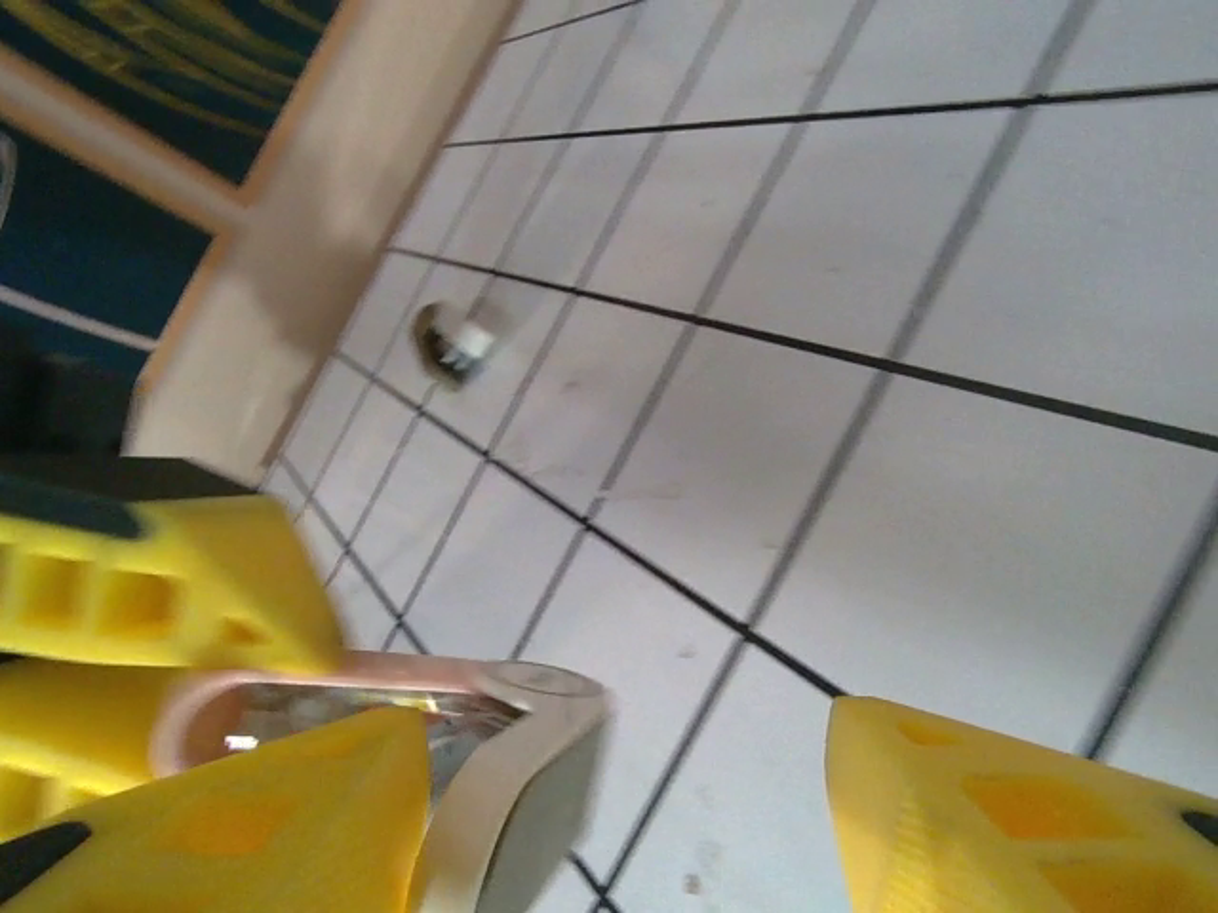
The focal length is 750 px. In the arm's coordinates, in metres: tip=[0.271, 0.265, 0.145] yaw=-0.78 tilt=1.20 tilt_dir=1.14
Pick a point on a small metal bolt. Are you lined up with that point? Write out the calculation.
Small metal bolt: pixel (457, 343)
Where the gripper would land if it went straight down: (1010, 845)
Gap right in the picture ≈ -0.215 m
Gap up in the picture ≈ 0.281 m
Picture right, in the arm's axes = (cos(yaw), sin(yaw)) = (cos(-0.78), sin(-0.78)) = (0.711, -0.703)
Picture up, in the arm's axes = (-sin(yaw), cos(yaw)) = (0.703, 0.711)
Move = gap right × picture right + gap up × picture up = -0.215 × (0.711, -0.703) + 0.281 × (0.703, 0.711) = (0.045, 0.351) m
Goal = tip + move = (0.271, 0.265) + (0.045, 0.351) = (0.316, 0.616) m
Distance to move = √(0.045² + 0.351²) = 0.354 m
Lined up (within 0.02 m)? 0.354 ≥ 0.02, so no
